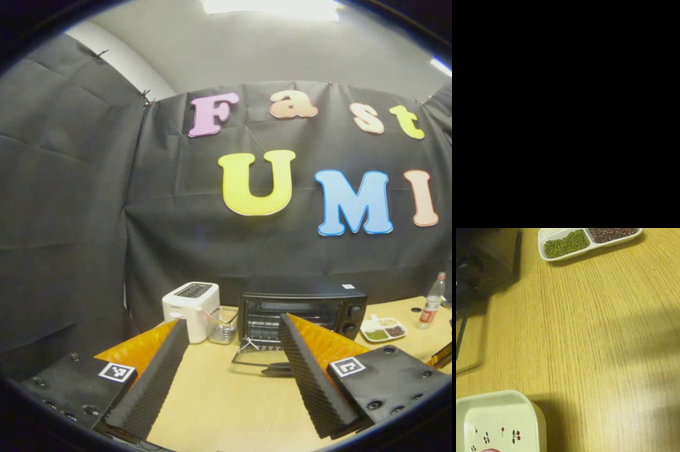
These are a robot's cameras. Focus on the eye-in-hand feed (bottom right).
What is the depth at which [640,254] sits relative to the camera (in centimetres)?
21.4

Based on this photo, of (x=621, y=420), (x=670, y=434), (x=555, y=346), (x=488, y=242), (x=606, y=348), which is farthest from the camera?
(x=488, y=242)

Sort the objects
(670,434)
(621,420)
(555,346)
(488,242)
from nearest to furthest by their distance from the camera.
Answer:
(670,434)
(621,420)
(555,346)
(488,242)

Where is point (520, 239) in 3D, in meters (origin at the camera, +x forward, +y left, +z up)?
(0.376, 0.087, 0.256)

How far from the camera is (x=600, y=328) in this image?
19.5 cm

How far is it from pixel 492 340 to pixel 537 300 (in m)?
0.088

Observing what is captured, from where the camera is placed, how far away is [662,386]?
0.475ft

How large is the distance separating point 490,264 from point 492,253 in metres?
0.020

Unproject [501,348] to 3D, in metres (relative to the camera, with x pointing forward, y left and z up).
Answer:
(0.250, 0.085, -0.011)

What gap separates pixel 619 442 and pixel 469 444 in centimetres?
15.5

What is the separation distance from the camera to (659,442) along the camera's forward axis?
12.4 centimetres

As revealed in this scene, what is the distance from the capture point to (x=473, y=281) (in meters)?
0.268

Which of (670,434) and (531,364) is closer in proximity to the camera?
(670,434)

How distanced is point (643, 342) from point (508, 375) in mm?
154

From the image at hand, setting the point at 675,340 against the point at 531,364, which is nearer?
the point at 675,340

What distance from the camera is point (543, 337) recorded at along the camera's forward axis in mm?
225

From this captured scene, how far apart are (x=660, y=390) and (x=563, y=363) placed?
0.315 ft

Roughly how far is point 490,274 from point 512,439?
257mm

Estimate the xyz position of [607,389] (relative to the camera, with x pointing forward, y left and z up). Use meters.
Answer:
(0.165, -0.034, -0.047)

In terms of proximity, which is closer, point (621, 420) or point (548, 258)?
point (621, 420)

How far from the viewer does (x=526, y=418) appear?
0.489 feet

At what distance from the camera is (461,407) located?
0.180 m

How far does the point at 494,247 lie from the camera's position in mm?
257
